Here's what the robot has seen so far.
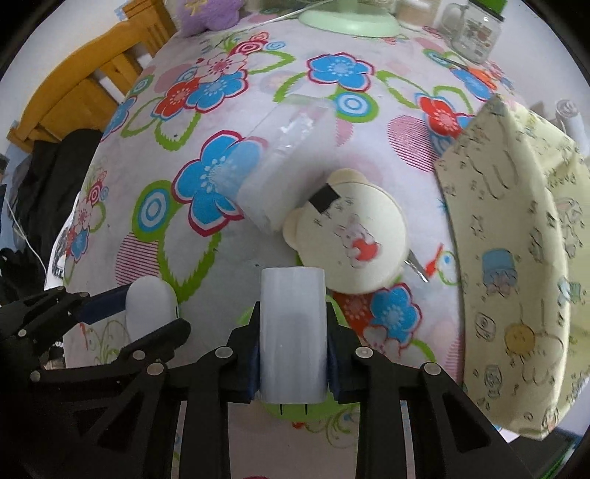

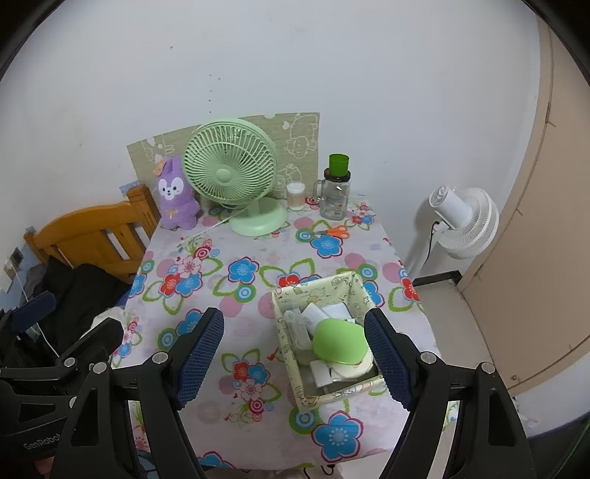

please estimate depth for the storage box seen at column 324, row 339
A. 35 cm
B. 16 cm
A.
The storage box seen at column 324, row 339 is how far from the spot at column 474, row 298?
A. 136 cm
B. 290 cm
A.
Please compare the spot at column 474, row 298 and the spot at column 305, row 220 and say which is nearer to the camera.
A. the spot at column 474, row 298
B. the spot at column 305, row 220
B.
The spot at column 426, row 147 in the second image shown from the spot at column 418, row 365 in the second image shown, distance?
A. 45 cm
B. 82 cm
B.
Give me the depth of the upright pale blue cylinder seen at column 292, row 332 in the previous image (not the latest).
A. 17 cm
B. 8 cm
B.
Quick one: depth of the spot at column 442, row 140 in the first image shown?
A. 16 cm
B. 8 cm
A.
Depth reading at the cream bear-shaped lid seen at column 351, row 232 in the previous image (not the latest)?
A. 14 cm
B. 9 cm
A.
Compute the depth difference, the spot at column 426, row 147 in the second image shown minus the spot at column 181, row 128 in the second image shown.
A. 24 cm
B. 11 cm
B.
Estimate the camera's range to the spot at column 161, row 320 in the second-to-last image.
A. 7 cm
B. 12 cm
B.
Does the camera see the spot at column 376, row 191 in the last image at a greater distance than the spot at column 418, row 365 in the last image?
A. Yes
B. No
A.
